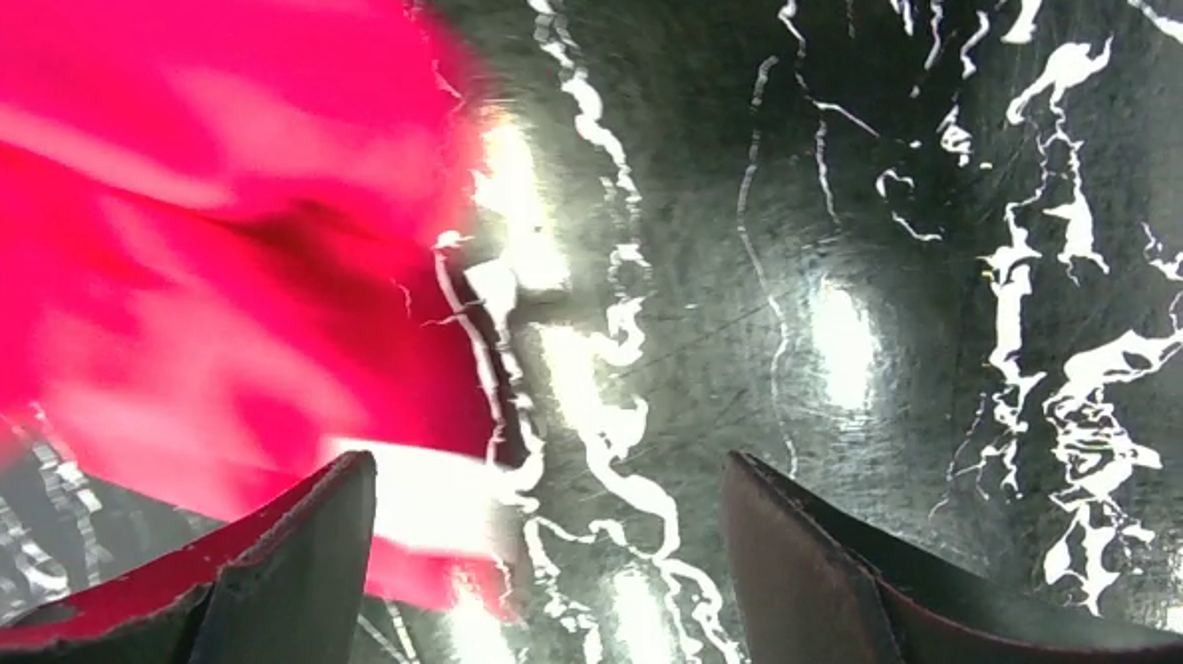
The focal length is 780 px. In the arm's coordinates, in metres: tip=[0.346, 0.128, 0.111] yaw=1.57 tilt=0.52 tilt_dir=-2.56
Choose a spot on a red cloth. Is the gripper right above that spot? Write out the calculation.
Red cloth: at (195, 152)
Where the gripper would land: (648, 301)
Gap right in the image ≈ -0.137 m
Gap up in the image ≈ 0.042 m
Image right, in the arm's axes = (cos(yaw), sin(yaw)) = (cos(1.57), sin(1.57)) = (0.001, 1.000)
Image up, in the arm's axes = (-sin(yaw), cos(yaw)) = (-1.000, 0.001)
Move = gap right × image right + gap up × image up = -0.137 × (0.001, 1.000) + 0.042 × (-1.000, 0.001) = (-0.042, -0.137) m
Goal = tip + move = (0.346, 0.128) + (-0.042, -0.137) = (0.304, -0.009) m
Length of the move = √((-0.042)² + (-0.137)²) = 0.143 m
Lined up (within 0.02 m)? 0.143 ≥ 0.02, so no
